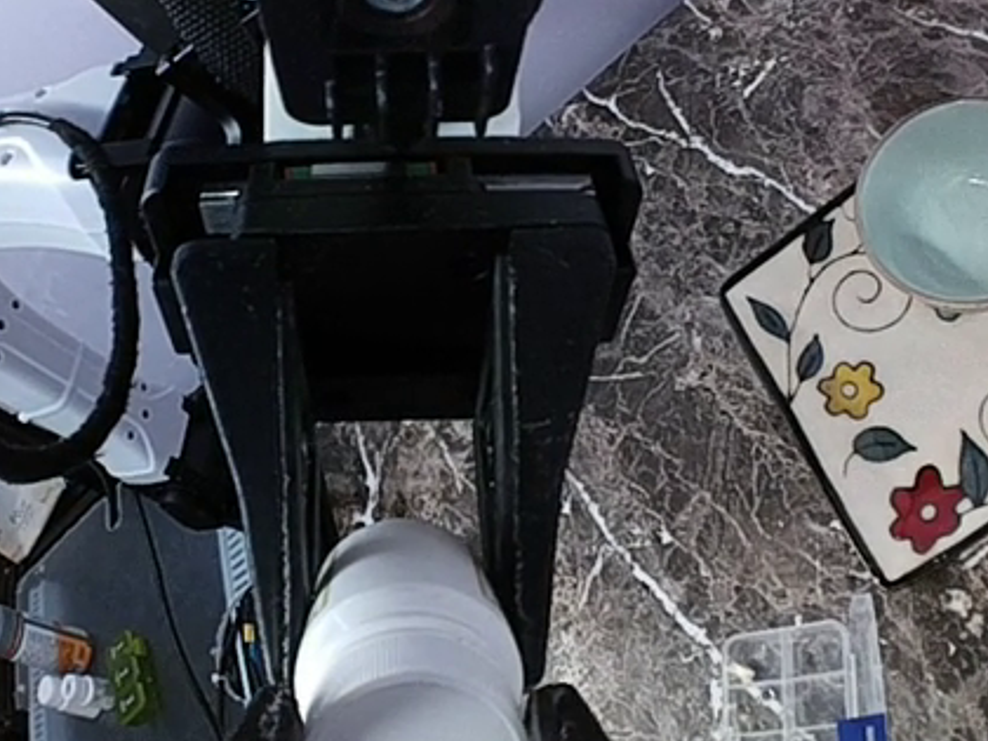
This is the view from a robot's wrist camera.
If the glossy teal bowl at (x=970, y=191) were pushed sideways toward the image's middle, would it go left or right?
Left.
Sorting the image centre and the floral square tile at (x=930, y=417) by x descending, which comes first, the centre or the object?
The object.
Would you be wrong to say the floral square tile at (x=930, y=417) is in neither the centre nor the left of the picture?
No.
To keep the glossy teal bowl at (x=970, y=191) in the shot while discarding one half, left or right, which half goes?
Left.
